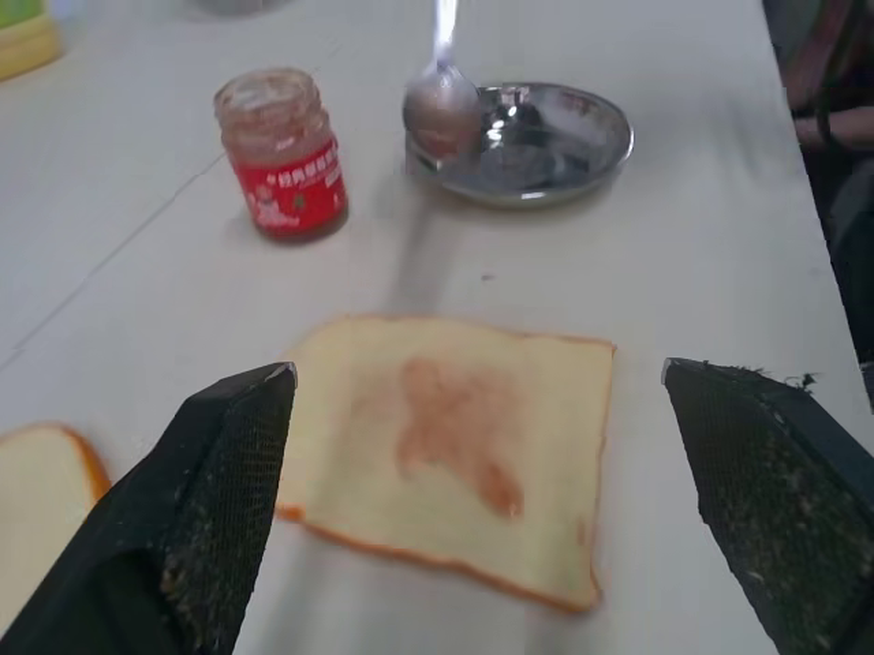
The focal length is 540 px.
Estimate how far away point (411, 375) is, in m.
0.241
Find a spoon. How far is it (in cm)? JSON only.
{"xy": [439, 130], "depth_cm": 34.1}
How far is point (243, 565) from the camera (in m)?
0.074
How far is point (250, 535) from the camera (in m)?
0.077
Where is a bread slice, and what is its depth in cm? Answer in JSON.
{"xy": [447, 437], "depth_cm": 21.8}
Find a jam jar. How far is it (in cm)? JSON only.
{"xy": [277, 137], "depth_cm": 26.6}
